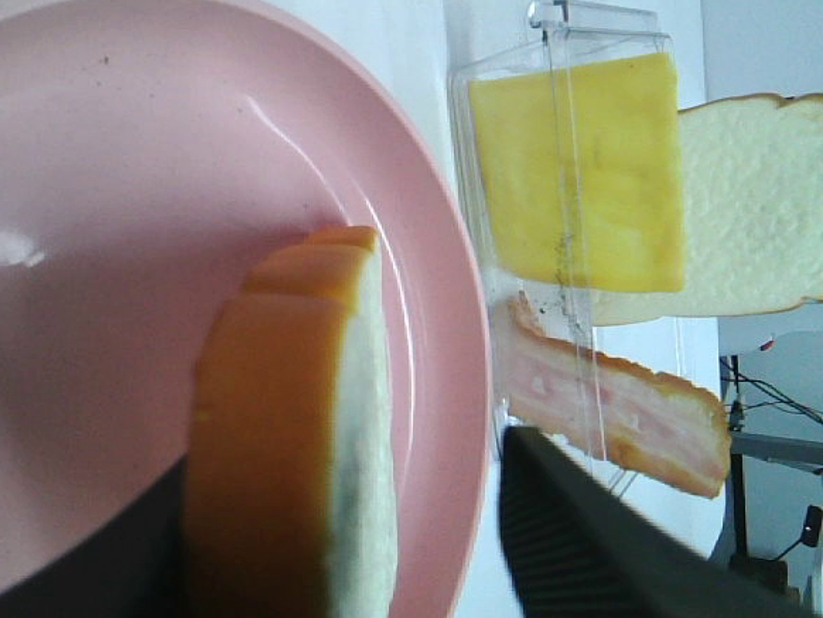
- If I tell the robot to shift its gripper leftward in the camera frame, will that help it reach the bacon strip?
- No.
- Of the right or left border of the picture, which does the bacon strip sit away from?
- Left.
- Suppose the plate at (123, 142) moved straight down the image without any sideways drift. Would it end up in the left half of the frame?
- Yes.
